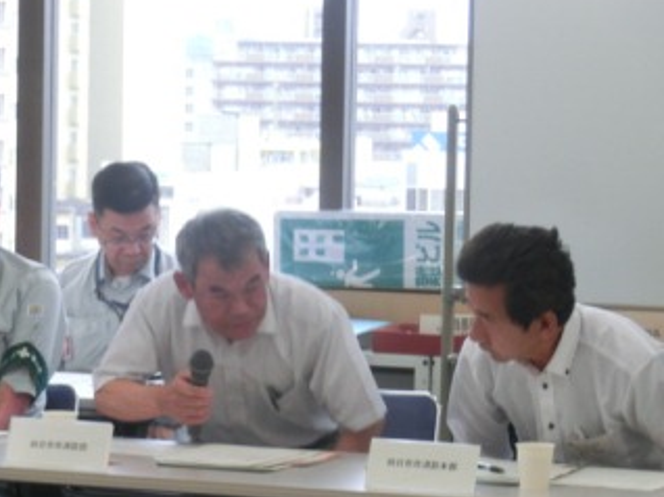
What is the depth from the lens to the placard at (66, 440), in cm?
716.3
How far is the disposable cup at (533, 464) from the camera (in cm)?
703.7
